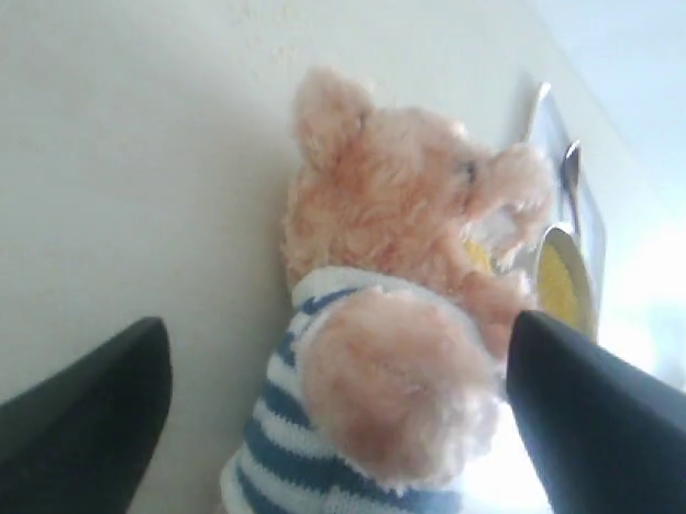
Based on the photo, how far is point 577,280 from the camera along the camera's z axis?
18.33 inches

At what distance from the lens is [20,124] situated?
18.5cm

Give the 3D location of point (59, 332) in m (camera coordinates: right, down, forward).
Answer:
(-0.097, 0.026, 0.189)

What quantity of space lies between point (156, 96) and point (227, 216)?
60 mm

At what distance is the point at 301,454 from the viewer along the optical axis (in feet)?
0.582

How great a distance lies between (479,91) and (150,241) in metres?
0.364

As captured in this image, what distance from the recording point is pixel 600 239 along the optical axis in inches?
29.03

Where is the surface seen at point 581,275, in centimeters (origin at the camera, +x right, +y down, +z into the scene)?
(20.2, 1.5, 46.4)

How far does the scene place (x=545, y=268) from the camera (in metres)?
0.434

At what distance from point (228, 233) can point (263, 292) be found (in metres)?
0.034

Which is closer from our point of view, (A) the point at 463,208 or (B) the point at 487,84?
(A) the point at 463,208

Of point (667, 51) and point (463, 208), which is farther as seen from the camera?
point (667, 51)

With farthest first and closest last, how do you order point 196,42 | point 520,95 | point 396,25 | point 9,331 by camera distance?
point 520,95
point 396,25
point 196,42
point 9,331

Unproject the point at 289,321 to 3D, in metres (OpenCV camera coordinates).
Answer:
(-0.027, 0.032, 0.271)

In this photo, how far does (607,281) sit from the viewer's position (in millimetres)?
729

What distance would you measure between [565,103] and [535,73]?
9.5 centimetres

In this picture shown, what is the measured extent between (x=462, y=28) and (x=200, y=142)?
323 millimetres

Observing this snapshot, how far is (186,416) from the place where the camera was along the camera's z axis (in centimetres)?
22.2

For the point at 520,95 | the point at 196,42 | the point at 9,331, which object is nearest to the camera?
the point at 9,331

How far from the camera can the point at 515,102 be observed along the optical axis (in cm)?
54.9

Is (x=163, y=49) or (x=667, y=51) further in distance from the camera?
(x=667, y=51)

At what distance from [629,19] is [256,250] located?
570mm

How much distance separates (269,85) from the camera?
0.280 metres
